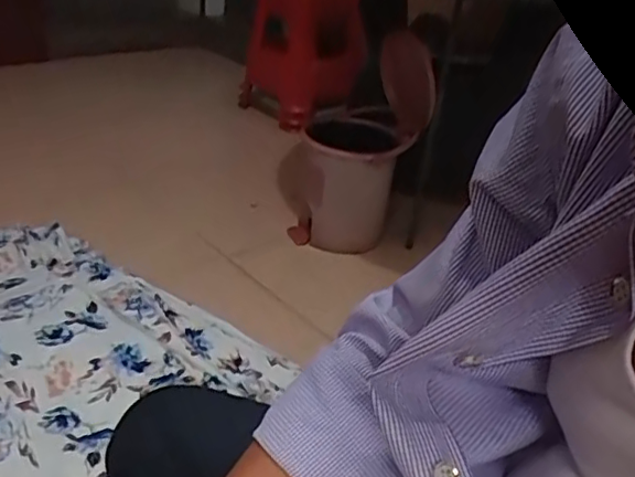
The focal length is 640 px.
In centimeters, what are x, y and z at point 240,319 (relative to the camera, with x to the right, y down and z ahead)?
(-20.3, 21.5, 169.3)

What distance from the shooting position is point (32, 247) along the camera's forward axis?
129.9 cm

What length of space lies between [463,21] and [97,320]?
3.460 feet

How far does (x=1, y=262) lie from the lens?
1.277 metres

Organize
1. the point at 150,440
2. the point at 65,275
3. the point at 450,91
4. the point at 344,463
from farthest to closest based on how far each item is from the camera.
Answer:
the point at 450,91 → the point at 65,275 → the point at 150,440 → the point at 344,463

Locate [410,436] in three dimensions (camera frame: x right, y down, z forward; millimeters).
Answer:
(40, 84, 272)

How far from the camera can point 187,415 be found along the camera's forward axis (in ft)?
1.838

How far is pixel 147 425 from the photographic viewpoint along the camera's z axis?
1.785 feet

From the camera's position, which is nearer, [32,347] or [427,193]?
[32,347]

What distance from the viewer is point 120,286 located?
3.942ft

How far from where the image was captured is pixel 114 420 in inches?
40.96

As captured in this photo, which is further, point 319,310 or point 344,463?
point 319,310

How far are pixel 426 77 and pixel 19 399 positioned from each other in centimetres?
111.4

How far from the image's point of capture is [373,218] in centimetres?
160.8

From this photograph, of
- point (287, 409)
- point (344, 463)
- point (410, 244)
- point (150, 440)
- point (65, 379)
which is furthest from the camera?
point (410, 244)

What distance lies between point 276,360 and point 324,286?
412 millimetres

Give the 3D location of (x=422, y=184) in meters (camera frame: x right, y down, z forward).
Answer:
(0.261, -0.132, 1.582)

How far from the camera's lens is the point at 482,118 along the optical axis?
159.9 centimetres

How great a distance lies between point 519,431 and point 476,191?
124 mm

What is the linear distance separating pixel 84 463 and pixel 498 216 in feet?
2.855

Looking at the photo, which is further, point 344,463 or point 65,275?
point 65,275

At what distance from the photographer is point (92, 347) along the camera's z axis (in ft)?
3.691

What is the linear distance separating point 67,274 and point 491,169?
42.77 inches
